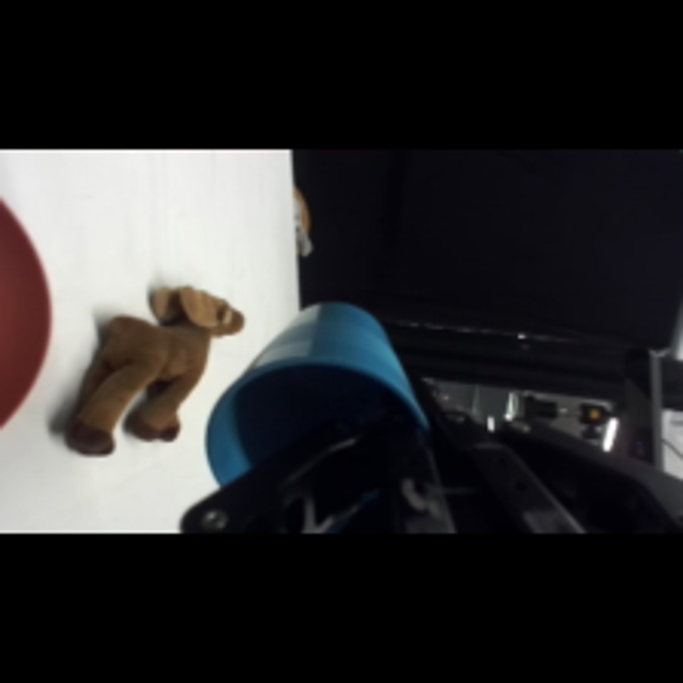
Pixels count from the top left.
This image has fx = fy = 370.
- I want to know how far the plush animal near column 153, row 367 is from the camera. In m, please. No need to be exact.
- 0.34 m
- By how much does the camera's distance to the spot at column 160, row 266 exceed its distance to the pink bowl near column 16, row 339? In m, please. No need to be exact.
- 0.18 m
- Give me the depth of the spot at column 50, row 407. In m, please. No need to be exact.
- 0.30 m
- Would you say the spot at column 455, row 440 lies more than 0.044 m from where the camera is?
- yes
